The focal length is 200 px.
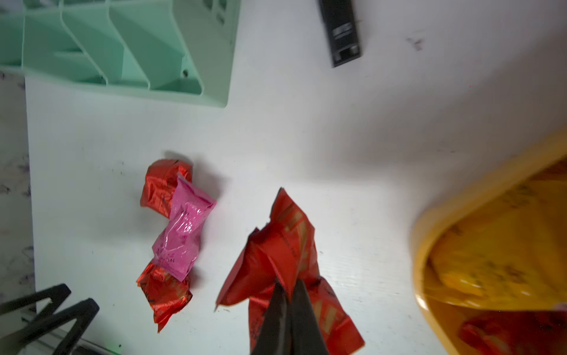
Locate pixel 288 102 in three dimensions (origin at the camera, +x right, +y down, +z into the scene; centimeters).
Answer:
(0.5, -7.7, 22.0)

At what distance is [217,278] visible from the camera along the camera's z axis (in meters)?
0.258

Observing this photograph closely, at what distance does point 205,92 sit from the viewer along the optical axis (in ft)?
0.689

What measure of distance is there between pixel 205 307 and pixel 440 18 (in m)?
0.392

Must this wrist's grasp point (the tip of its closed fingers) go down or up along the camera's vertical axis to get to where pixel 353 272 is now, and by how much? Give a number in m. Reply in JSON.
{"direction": "down", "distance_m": 0.041}

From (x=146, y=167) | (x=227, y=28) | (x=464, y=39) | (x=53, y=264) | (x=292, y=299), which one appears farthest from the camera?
(x=53, y=264)

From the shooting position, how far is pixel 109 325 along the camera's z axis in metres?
0.330

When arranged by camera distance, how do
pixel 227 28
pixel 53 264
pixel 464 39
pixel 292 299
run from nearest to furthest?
pixel 292 299 → pixel 464 39 → pixel 227 28 → pixel 53 264

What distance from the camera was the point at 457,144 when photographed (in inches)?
6.87

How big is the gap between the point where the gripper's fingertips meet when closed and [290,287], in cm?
2.0

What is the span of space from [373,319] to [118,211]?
14.89 inches

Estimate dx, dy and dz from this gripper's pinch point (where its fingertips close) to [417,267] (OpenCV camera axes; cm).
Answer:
(8.8, 0.5, 3.6)

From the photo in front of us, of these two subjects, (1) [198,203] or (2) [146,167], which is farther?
(2) [146,167]

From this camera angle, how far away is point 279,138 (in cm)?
22.5

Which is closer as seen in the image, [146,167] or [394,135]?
[394,135]

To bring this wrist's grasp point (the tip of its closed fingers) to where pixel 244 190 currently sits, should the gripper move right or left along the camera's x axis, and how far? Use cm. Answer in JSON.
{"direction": "left", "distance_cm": 4.9}

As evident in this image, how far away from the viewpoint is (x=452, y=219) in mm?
124

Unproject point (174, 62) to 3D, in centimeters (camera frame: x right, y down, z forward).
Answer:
(-14.0, -13.6, 25.4)

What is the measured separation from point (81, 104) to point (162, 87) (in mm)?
212

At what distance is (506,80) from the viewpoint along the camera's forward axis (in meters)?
0.163

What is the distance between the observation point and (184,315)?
0.278 metres

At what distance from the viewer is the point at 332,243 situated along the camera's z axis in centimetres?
21.1

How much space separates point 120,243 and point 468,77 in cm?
47.7

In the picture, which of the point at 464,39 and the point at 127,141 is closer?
the point at 464,39

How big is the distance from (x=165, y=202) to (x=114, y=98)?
0.188 meters

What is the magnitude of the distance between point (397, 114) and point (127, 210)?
1.253 feet

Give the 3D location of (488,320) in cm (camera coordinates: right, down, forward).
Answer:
(14.6, 9.6, 14.2)
